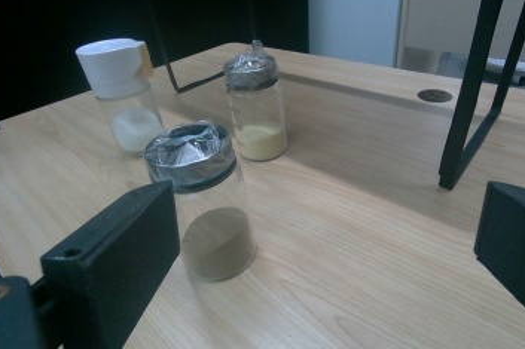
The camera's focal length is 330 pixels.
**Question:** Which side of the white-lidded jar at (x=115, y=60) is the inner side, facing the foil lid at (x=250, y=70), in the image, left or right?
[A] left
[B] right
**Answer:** [B] right

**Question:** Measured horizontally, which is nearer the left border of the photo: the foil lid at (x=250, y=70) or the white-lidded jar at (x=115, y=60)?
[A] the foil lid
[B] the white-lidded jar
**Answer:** [B] the white-lidded jar

